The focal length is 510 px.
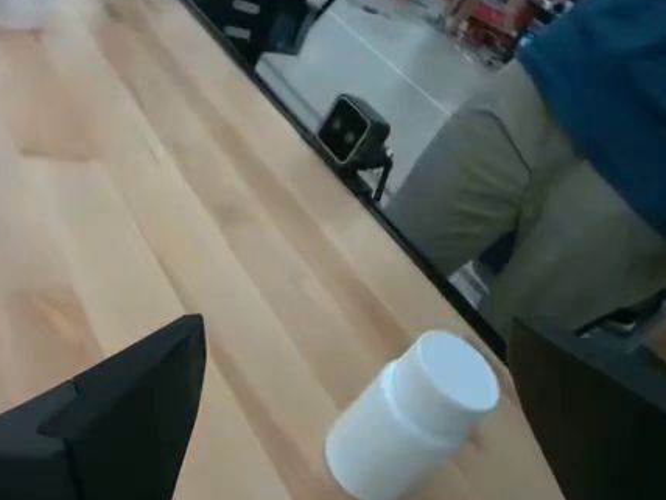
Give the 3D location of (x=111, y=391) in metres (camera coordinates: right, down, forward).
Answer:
(-0.031, 0.020, 0.069)

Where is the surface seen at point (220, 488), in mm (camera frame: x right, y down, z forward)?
(-48, 101, 212)

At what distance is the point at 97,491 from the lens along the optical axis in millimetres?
62

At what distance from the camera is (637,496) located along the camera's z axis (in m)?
0.07

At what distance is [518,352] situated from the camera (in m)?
0.10

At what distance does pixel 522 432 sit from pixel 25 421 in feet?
1.08

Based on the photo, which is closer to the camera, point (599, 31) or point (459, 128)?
point (599, 31)

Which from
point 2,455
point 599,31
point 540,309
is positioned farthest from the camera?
point 540,309

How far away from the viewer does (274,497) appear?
220 mm

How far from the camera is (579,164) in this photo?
57.9 centimetres

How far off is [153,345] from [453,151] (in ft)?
2.06

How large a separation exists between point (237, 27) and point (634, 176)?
2.088 ft

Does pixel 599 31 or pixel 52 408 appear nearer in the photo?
pixel 52 408

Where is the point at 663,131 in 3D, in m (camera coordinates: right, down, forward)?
(0.325, -0.116, 0.503)

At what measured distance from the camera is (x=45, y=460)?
2.05 inches

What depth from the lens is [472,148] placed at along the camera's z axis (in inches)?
25.49

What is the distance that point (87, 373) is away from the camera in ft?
0.25

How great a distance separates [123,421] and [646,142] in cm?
57.8

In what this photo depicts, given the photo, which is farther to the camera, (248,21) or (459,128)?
(248,21)

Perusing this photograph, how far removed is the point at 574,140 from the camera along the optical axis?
56.2 cm

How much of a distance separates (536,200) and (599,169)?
9.0 centimetres

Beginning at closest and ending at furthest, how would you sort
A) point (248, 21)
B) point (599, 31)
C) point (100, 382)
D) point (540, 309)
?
1. point (100, 382)
2. point (599, 31)
3. point (540, 309)
4. point (248, 21)

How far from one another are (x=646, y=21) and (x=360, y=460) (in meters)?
0.51
